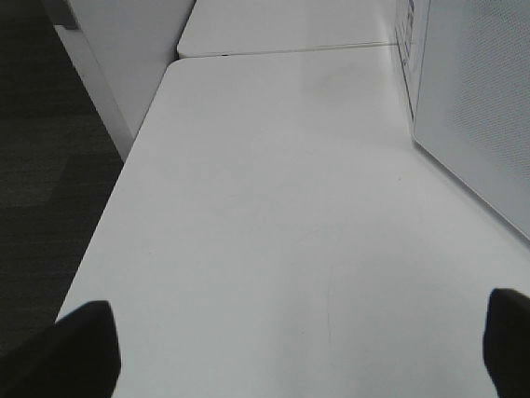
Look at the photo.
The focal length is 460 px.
To center the microwave @ column 499, row 72 on the gripper's axis, what sideways and vertical motion is required? Round it.
Answer:
right: 17 cm, up: 4 cm
Looking down the gripper's axis, how far ahead of the tips is the microwave @ column 499, row 72? Round it.
Answer:
approx. 28 cm
